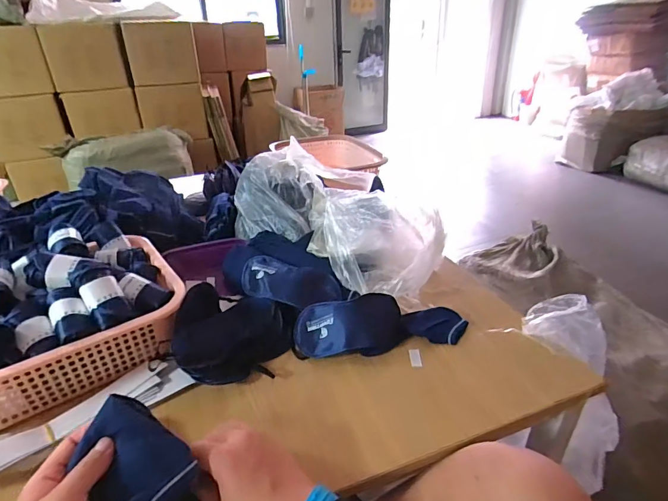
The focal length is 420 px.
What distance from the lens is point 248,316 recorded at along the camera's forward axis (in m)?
0.648

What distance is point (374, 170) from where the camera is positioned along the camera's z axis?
1061 mm

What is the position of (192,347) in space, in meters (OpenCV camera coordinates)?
(-0.193, 0.132, 0.569)

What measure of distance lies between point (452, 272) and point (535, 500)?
456 mm

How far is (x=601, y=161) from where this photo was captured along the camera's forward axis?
231.2 centimetres

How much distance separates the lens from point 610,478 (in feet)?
3.034

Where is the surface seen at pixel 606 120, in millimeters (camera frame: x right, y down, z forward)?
(1528, -731, 2350)

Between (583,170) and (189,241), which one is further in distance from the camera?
(583,170)

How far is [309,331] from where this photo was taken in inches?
24.98

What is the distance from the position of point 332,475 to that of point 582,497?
25.1cm

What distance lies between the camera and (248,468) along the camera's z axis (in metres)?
0.396

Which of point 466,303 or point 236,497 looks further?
point 466,303

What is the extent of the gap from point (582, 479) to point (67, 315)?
75.5 cm

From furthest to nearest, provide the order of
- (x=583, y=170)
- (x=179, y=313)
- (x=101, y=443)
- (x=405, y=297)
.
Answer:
1. (x=583, y=170)
2. (x=405, y=297)
3. (x=179, y=313)
4. (x=101, y=443)

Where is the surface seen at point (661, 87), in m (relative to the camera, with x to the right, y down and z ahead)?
(1.586, -0.790, 2.028)

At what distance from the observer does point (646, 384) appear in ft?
2.601

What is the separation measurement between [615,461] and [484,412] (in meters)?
0.606

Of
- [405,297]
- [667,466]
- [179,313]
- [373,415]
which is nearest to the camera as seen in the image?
[373,415]

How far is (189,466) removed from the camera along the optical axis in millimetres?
391

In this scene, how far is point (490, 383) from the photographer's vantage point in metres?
0.572

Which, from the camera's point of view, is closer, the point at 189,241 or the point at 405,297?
the point at 405,297

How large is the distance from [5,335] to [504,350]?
2.167 ft

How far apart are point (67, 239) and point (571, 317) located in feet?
2.593
